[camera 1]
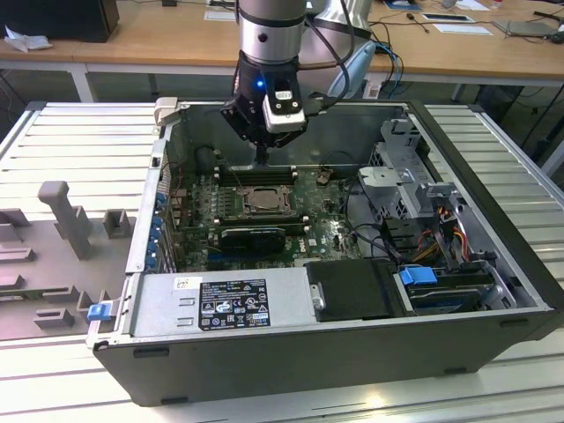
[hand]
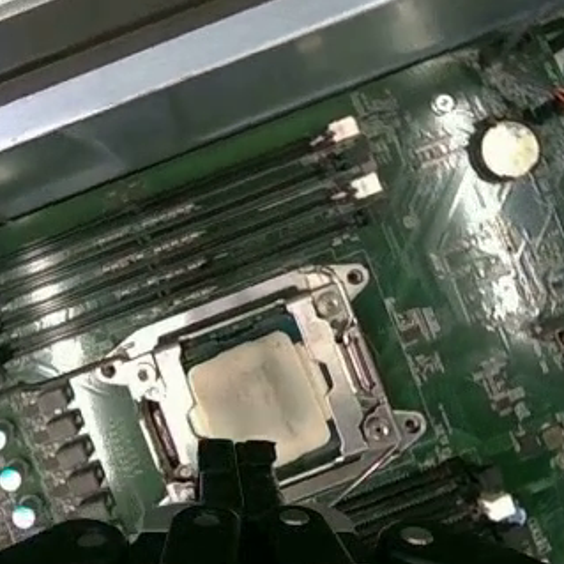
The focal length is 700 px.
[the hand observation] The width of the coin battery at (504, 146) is 2.3 centimeters.
